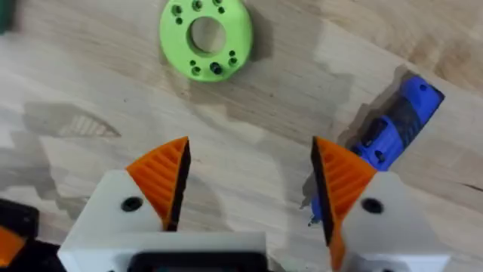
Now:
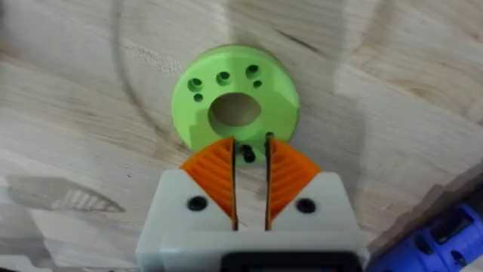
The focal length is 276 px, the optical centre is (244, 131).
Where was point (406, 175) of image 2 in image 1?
[340, 96]
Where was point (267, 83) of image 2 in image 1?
[228, 10]
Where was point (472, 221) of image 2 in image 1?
[386, 125]
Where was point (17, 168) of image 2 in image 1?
[34, 95]
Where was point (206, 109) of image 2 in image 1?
[185, 32]
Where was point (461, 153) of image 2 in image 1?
[377, 75]
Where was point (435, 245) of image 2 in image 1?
[363, 149]
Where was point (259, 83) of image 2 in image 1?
[223, 10]
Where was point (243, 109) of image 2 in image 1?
[213, 37]
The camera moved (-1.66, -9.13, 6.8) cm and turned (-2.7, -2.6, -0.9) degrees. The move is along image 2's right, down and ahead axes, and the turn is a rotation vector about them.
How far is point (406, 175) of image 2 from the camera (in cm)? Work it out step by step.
In image 1: (340, 96)
Lens distortion: small
Corrected for the turn = (340, 96) rotated by (2.7, 2.6, 0.9) degrees = (356, 84)
Parallax in y = 84 - 175 = -91 px
Pixels from centre = 84 - 131 = -47 px
Depth = (focal length * move down - pixels from centre * move ahead) / parallax = (276 * (-9.13) - (-47) * 6.8) / (-91) = (-2519.88 - (-319.6)) / (-91) = -2200.28 / (-91) = 24.2 cm
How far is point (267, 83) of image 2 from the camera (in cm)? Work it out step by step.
In image 1: (228, 10)
Lens distortion: small
Corrected for the turn = (228, 10) rotated by (2.7, 2.6, 0.9) degrees = (242, -6)
Parallax in y = -6 - 83 = -89 px
Pixels from centre = -6 - 131 = -137 px
Depth = (focal length * move down - pixels from centre * move ahead) / parallax = (276 * (-9.13) - (-137) * 6.8) / (-89) = (-2519.88 - (-931.6)) / (-89) = -1588.28 / (-89) = 17.8 cm
